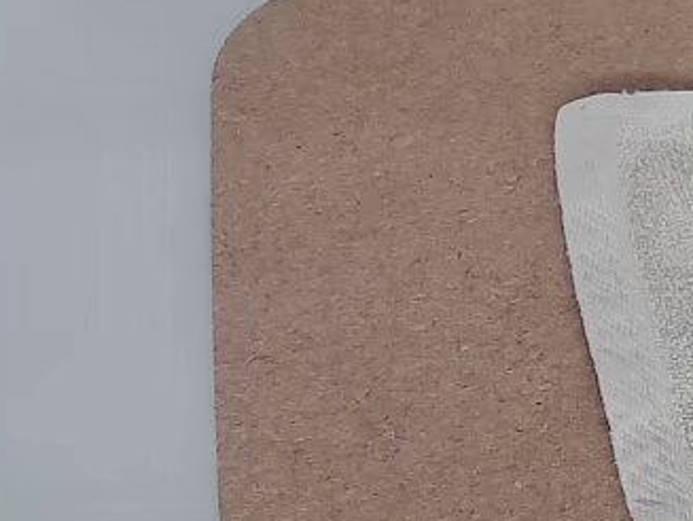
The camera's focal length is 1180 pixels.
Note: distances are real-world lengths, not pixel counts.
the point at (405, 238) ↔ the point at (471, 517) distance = 80 mm
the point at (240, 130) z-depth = 339 mm
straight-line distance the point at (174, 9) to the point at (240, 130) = 56 mm
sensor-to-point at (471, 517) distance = 283 mm
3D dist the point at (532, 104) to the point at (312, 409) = 111 mm
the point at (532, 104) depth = 336 mm
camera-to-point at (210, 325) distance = 315 mm
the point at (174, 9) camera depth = 365 mm
